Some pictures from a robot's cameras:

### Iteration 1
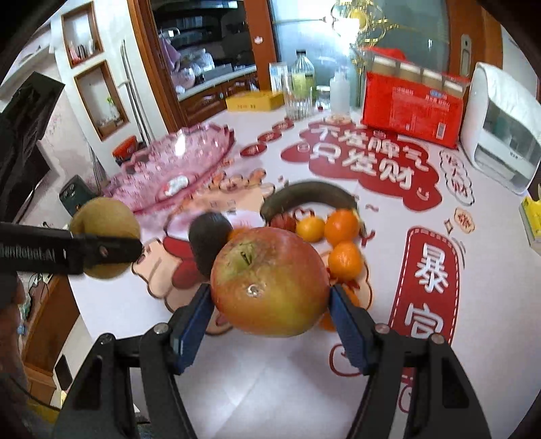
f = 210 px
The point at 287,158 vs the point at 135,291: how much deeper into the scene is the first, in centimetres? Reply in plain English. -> 14 cm, approximately.
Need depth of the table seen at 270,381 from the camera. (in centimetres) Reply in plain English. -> Estimated at 16 cm.
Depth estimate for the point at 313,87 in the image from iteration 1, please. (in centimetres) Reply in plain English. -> I'd estimate 53 cm.
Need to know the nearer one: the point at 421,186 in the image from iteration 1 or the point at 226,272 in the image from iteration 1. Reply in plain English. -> That's the point at 226,272 in the image from iteration 1.

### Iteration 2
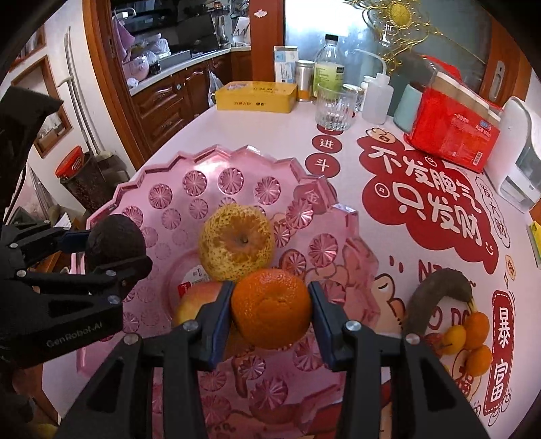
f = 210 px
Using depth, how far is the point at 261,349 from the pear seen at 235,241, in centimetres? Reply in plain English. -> Straight line: 9 cm.
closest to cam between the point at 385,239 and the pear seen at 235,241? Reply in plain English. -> The closer one is the pear seen at 235,241.

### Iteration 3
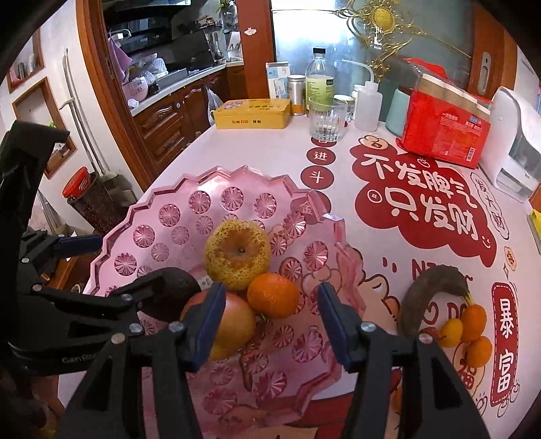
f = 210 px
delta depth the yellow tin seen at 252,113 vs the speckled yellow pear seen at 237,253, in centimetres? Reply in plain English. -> Approximately 25 cm.
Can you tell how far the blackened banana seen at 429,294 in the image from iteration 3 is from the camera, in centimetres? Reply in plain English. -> Somewhere near 17 cm.
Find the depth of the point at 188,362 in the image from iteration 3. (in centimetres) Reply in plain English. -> Its depth is about 6 cm.

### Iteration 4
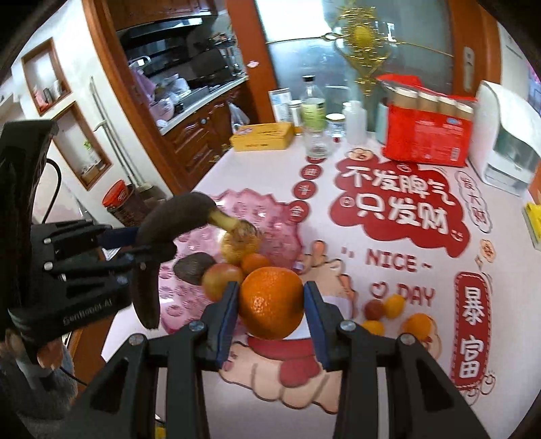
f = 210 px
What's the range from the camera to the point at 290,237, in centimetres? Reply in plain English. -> The depth is 31 cm.

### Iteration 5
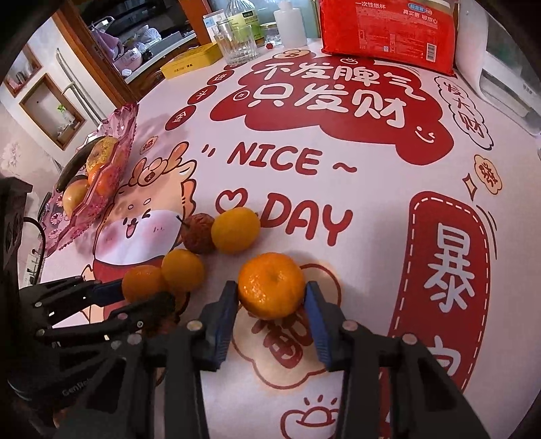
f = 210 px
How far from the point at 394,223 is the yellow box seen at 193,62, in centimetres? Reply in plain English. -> Estimated: 58 cm.
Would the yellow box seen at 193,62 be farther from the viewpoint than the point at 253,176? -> Yes
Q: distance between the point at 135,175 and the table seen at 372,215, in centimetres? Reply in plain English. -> It's about 30 cm.
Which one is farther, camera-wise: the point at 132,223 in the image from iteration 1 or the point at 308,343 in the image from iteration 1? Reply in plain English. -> The point at 308,343 in the image from iteration 1 is the more distant one.
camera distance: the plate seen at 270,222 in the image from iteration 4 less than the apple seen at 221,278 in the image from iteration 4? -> No
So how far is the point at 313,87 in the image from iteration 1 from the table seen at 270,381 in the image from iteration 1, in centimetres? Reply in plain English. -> 72 cm
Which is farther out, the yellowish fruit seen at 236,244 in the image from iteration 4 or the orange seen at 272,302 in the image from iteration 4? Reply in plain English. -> That would be the yellowish fruit.
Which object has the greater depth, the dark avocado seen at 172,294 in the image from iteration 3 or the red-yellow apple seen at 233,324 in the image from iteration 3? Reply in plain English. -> I think the dark avocado.
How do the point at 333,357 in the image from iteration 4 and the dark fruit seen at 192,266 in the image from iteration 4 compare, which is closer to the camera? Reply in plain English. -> The point at 333,357 in the image from iteration 4 is in front.
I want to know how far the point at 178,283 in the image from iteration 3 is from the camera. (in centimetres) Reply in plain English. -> Maybe 17 cm.
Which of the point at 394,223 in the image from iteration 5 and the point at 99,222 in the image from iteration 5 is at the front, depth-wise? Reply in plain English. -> That would be the point at 394,223 in the image from iteration 5.
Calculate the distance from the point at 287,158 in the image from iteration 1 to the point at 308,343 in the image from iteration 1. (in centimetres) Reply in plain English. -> 32 cm or so.
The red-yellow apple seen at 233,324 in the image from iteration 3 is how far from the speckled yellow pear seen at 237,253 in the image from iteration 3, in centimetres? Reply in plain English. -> 6 cm or so.
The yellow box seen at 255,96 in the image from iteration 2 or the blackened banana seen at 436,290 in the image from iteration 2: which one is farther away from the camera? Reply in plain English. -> It would be the yellow box.
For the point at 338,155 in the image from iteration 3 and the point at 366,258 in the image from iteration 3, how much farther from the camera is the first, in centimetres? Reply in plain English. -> Just about 13 cm.
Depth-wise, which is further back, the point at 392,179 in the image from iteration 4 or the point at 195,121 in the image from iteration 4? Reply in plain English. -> The point at 195,121 in the image from iteration 4, I'd say.
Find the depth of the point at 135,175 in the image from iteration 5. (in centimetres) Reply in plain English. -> The depth is 24 cm.
